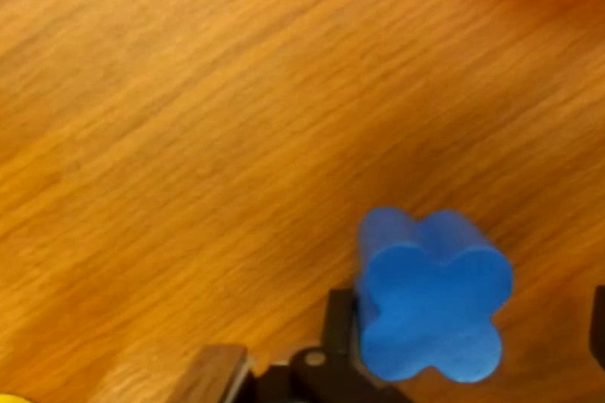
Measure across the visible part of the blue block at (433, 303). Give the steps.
Physical span: about 4.5 cm
Opposite edges: (431, 367), (437, 211)
Span in pixels = sqrt((437 - 431)^2 + (367 - 211)^2) = 156 px
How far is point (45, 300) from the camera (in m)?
0.17
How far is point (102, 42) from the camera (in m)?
0.15
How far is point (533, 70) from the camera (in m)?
0.16
